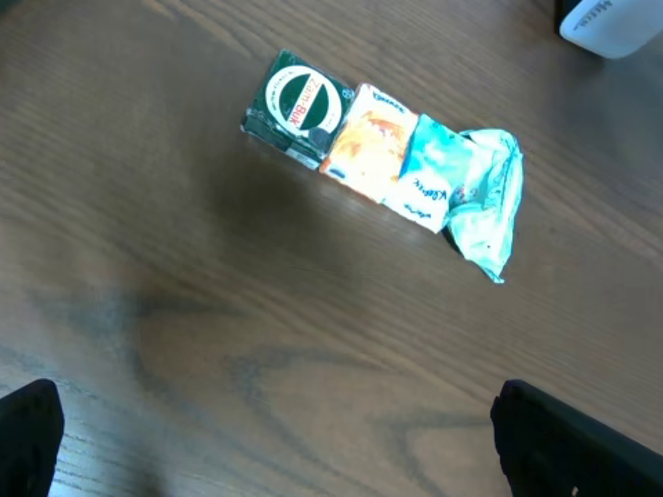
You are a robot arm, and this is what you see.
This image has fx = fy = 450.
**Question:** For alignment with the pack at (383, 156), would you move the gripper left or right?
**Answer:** right

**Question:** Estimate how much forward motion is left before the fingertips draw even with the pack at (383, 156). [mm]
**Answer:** 235 millimetres

